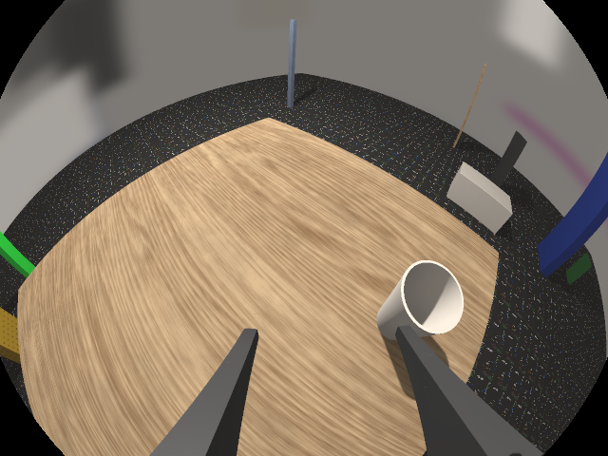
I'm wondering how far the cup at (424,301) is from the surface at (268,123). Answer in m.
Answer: 0.639
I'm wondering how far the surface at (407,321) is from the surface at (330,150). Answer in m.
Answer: 0.444
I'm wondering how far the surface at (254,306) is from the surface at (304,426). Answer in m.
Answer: 0.166
